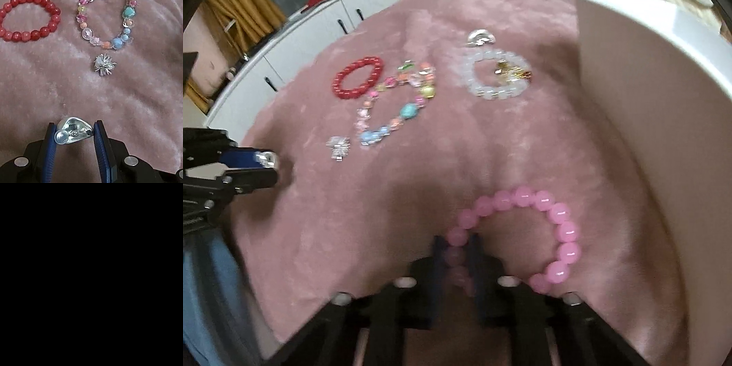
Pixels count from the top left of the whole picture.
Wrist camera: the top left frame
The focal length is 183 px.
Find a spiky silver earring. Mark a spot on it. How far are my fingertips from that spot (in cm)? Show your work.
Where the fingertips would meet: pixel (72, 129), depth ≈ 13.1 cm
Spiky silver earring: pixel (104, 64), depth ≈ 16.5 cm
Forward = object depth - fingertip depth = 16.5 - 13.1 = 3.4 cm
Right of the fingertips ≈ 2.9 cm
Down from the fingertips ≈ -5.1 cm
Straight-line distance = sqrt(forward^2 + right^2 + down^2) = sqrt(3.4^2 + 2.9^2 + (-5.1)^2) = 6.8 cm
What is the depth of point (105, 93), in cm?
15.8
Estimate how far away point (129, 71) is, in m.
0.164
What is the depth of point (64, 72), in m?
0.162
